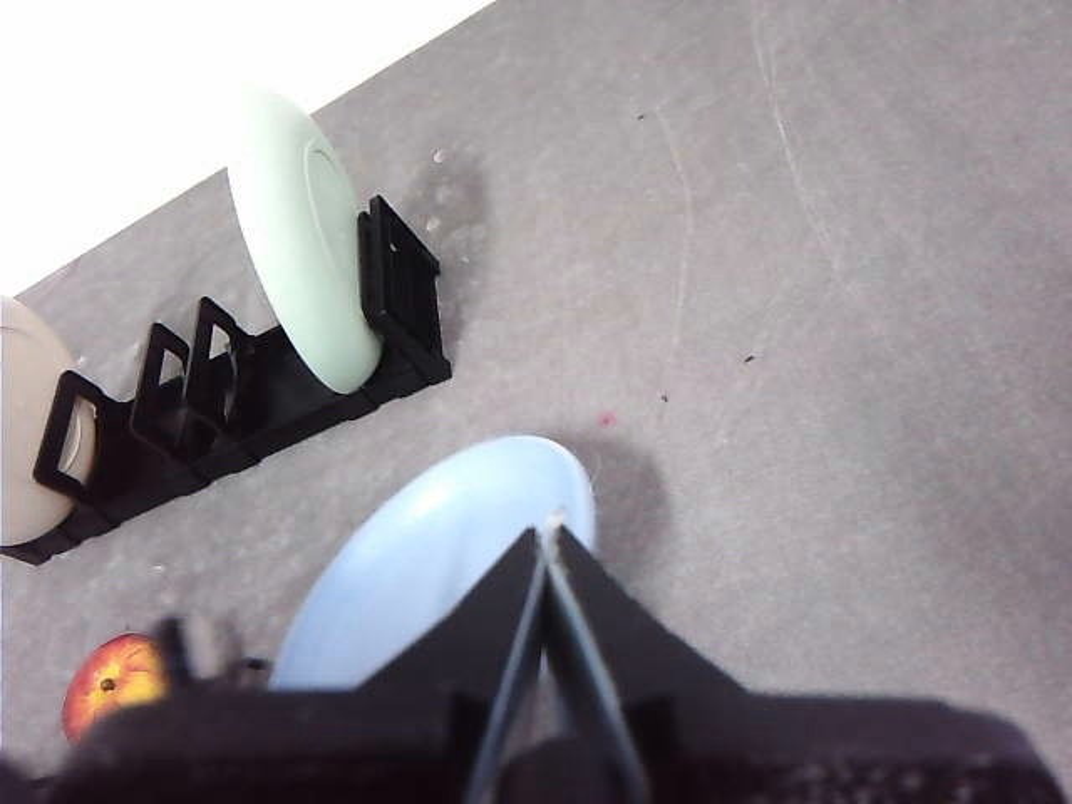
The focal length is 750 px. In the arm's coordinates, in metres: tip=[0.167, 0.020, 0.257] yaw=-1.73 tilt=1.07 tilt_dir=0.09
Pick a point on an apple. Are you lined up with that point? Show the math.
Apple: at (106, 684)
Spot straight below the gripper: (789, 791)
Error right in the picture ~ -0.362 m
Error up in the picture ~ 0.070 m
Picture right, in the arm's axes = (cos(yaw), sin(yaw)) = (cos(-1.73), sin(-1.73)) = (-0.159, -0.987)
Picture up, in the arm's axes = (-sin(yaw), cos(yaw)) = (0.987, -0.159)
Move = error right * picture right + error up * picture up = -0.362 * (-0.159, -0.987) + 0.070 * (0.987, -0.159) = (0.127, 0.346) m
Target = tip + move = (0.167, 0.020) + (0.127, 0.346) = (0.294, 0.366) m
Length of the move = sqrt(0.127**2 + 0.346**2) = 0.369 m
Lined up (within 0.02 m)? 0.369 >= 0.02, so no
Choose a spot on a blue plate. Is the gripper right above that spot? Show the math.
Blue plate: at (421, 572)
Spot straight below the gripper: (789, 791)
Error right in the picture ~ -0.167 m
Error up in the picture ~ 0.110 m
Picture right, in the arm's axes = (cos(yaw), sin(yaw)) = (cos(-1.73), sin(-1.73)) = (-0.159, -0.987)
Picture up, in the arm's axes = (-sin(yaw), cos(yaw)) = (0.987, -0.159)
Move = error right * picture right + error up * picture up = -0.167 * (-0.159, -0.987) + 0.110 * (0.987, -0.159) = (0.135, 0.147) m
Target = tip + move = (0.167, 0.020) + (0.135, 0.147) = (0.302, 0.167) m
Length of the move = sqrt(0.135**2 + 0.147**2) = 0.200 m
Lined up (within 0.02 m)? 0.200 >= 0.02, so no
